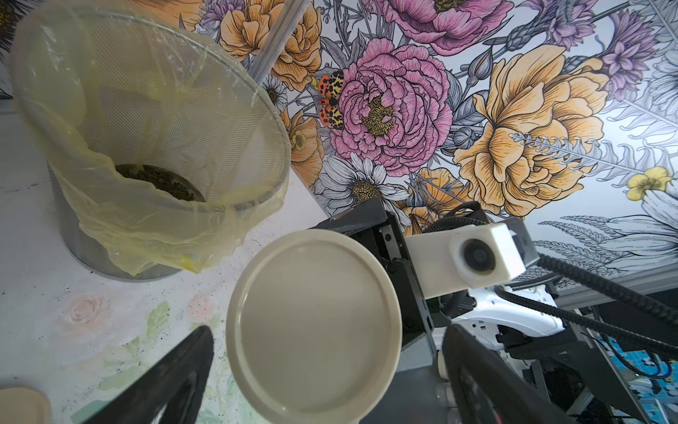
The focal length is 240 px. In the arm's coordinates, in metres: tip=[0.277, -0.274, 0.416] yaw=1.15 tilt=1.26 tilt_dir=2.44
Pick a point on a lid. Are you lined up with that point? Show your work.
Lid: pixel (311, 322)
Going straight down, the gripper lands at: (306, 346)
Offset right in the image: about -0.001 m
Offset up in the image: about 0.009 m
Image right, in the arm's axes = (cos(yaw), sin(yaw)) = (cos(1.15), sin(1.15)) = (0.408, 0.913)
Image up, in the arm's axes = (-sin(yaw), cos(yaw)) = (-0.913, 0.408)
Move = offset right * image right + offset up * image up = -0.001 * (0.408, 0.913) + 0.009 * (-0.913, 0.408) = (-0.009, 0.003) m
Goal = tip + move = (0.277, -0.274) + (-0.009, 0.003) = (0.268, -0.271) m
Length of the move = sqrt((-0.009)^2 + 0.003^2) = 0.009 m
Lined up (within 0.02 m)? 0.009 < 0.02, so yes
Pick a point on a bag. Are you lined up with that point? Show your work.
Bag: pixel (147, 235)
Going straight down, the gripper lands at: (306, 346)
Offset right in the image: about -0.078 m
Offset up in the image: about 0.088 m
Image right, in the arm's axes = (cos(yaw), sin(yaw)) = (cos(1.15), sin(1.15)) = (0.408, 0.913)
Image up, in the arm's axes = (-sin(yaw), cos(yaw)) = (-0.913, 0.408)
Move = offset right * image right + offset up * image up = -0.078 * (0.408, 0.913) + 0.088 * (-0.913, 0.408) = (-0.112, -0.035) m
Goal = tip + move = (0.277, -0.274) + (-0.112, -0.035) = (0.165, -0.309) m
Length of the move = sqrt((-0.112)^2 + (-0.035)^2) = 0.117 m
Lined up (within 0.02 m)? 0.117 >= 0.02, so no
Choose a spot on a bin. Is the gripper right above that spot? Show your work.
Bin: pixel (283, 147)
Going straight down, the gripper lands at: (306, 346)
Offset right in the image: about 0.022 m, after correcting for the viewing angle (in raw pixels, the point is left of the landing spot)
Offset up in the image: about 0.271 m
Image right, in the arm's axes = (cos(yaw), sin(yaw)) = (cos(1.15), sin(1.15)) = (0.408, 0.913)
Image up, in the arm's axes = (-sin(yaw), cos(yaw)) = (-0.913, 0.408)
Move = offset right * image right + offset up * image up = 0.022 * (0.408, 0.913) + 0.271 * (-0.913, 0.408) = (-0.238, 0.131) m
Goal = tip + move = (0.277, -0.274) + (-0.238, 0.131) = (0.039, -0.143) m
Length of the move = sqrt((-0.238)^2 + 0.131^2) = 0.272 m
Lined up (within 0.02 m)? 0.272 >= 0.02, so no
